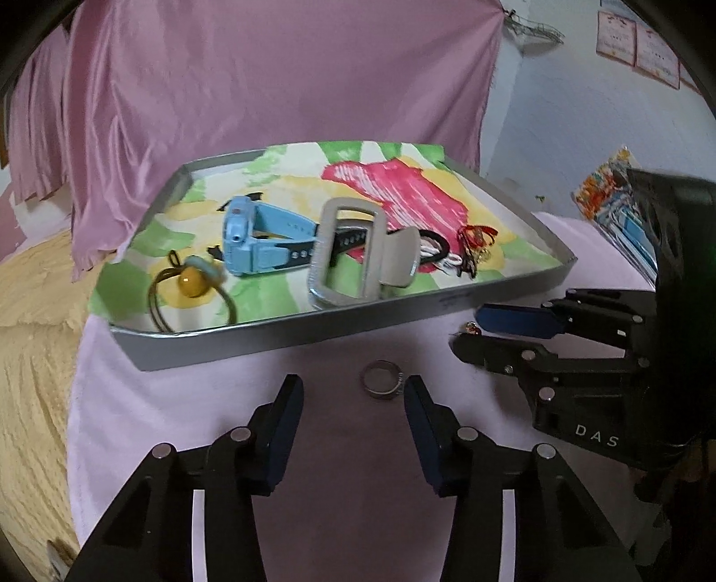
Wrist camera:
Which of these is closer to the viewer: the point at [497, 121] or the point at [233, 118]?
point at [233, 118]

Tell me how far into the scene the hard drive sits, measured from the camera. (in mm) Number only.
not visible

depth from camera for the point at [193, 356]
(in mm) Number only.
119

